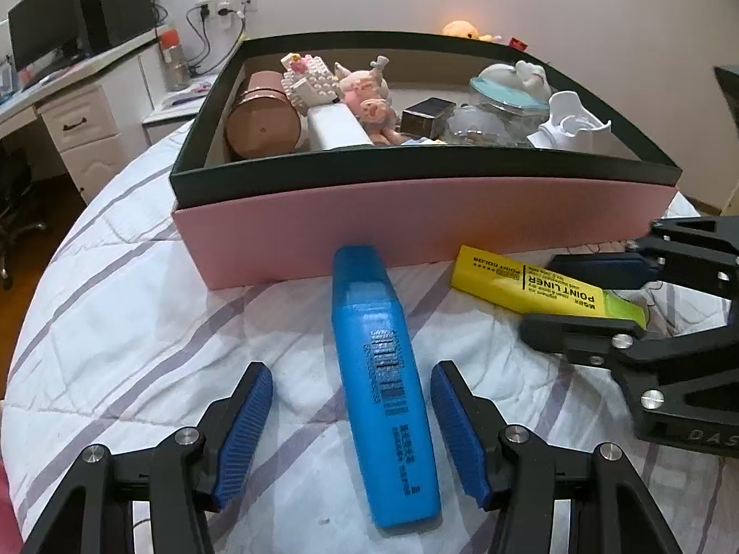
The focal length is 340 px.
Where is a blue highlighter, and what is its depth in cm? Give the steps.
Position in the image: (377, 361)
Opposite edges: (344, 391), (418, 376)
Apparent size = √((418 − 344)² + (391 − 376)²) = 76 px
Real size ≈ 2.3 cm
Distance = focal length × real size / apparent size = 340 × 2.3 / 76 = 10.3 cm
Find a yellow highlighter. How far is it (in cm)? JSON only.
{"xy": [517, 286], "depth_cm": 12.8}
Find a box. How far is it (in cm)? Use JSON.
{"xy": [273, 219], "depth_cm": 11.7}
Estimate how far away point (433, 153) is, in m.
0.108
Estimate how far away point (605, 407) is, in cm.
10.3
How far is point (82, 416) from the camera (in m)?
0.096
